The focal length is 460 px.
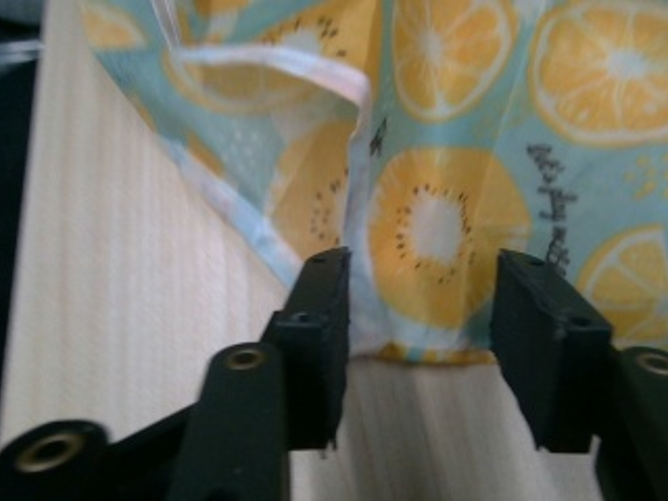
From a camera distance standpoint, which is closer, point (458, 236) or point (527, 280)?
point (527, 280)

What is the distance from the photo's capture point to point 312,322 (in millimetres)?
68

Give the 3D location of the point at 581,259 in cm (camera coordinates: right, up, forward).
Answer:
(5.3, -0.2, 9.2)

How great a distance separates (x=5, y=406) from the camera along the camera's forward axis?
118 mm

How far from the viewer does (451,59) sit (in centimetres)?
11.1

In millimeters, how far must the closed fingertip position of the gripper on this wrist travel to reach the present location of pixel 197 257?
60

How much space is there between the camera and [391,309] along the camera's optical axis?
0.095 m

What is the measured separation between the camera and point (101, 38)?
140 mm

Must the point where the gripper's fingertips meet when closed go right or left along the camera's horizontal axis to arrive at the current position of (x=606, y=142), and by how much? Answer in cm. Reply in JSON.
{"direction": "right", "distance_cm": 4.0}

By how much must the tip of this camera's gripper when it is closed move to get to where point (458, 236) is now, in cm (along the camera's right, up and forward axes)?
(0.8, 0.9, -1.3)

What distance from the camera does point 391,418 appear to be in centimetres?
10.8

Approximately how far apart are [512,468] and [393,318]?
0.153ft

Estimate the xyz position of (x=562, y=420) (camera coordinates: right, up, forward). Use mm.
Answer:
(35, -26, 65)

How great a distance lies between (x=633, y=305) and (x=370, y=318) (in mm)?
55

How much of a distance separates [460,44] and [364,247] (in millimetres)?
58

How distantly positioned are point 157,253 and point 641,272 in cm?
12.0

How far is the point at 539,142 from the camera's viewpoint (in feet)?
0.324

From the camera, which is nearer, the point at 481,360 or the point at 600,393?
the point at 600,393

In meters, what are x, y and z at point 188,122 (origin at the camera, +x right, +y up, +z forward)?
(-0.034, 0.031, 0.112)

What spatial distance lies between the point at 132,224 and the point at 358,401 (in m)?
0.081

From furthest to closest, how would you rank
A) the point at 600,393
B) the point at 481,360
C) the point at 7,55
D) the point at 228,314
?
the point at 7,55, the point at 228,314, the point at 481,360, the point at 600,393

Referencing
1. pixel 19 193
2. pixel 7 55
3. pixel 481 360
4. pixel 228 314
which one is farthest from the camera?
pixel 7 55

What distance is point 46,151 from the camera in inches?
5.77

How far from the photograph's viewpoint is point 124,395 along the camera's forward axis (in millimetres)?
116

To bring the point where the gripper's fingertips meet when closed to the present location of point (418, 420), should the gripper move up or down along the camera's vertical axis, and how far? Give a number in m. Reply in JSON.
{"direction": "down", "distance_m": 0.034}

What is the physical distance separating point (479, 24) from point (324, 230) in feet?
0.215

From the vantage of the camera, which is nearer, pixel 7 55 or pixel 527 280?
pixel 527 280
